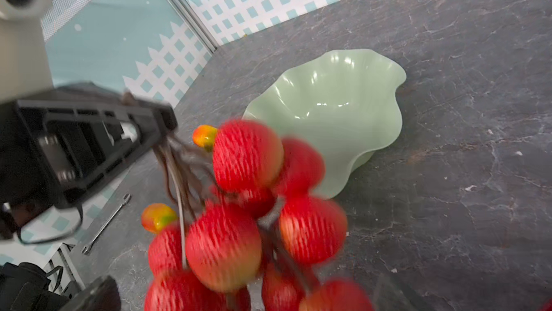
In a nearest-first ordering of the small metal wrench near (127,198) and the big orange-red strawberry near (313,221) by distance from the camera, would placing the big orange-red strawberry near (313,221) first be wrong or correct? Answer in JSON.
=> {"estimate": "correct"}
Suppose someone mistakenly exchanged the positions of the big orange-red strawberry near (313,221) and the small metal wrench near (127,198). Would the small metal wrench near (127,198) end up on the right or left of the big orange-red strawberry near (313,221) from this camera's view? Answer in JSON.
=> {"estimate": "right"}
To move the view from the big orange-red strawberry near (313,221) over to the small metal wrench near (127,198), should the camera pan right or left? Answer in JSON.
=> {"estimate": "left"}
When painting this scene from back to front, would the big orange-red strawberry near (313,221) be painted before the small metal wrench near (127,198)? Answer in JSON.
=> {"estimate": "no"}
